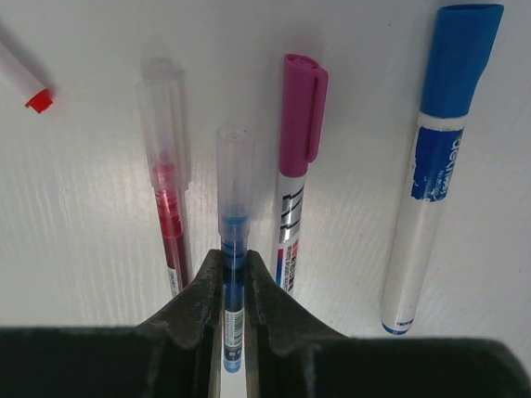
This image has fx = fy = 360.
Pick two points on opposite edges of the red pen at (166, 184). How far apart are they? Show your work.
Actual size ~ 1.4 cm
Opposite edges: (153, 186), (188, 182)
Size in pixels = sqrt((188 - 153)**2 + (186 - 182)**2) = 35 px
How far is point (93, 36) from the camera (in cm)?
11.9
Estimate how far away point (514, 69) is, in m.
0.118
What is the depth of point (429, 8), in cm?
10.9
